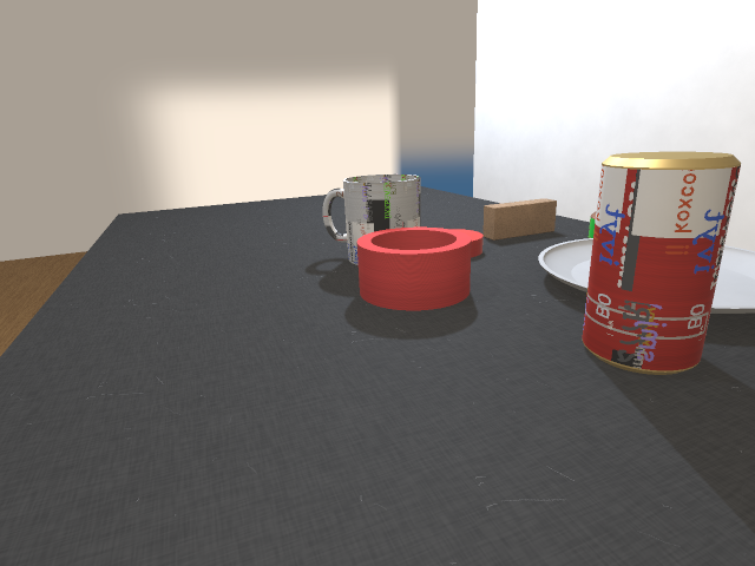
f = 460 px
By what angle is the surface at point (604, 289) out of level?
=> 90°
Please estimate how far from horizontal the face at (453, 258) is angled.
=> 90°
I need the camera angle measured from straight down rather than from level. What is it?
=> 71°
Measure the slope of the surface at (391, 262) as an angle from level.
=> 90°
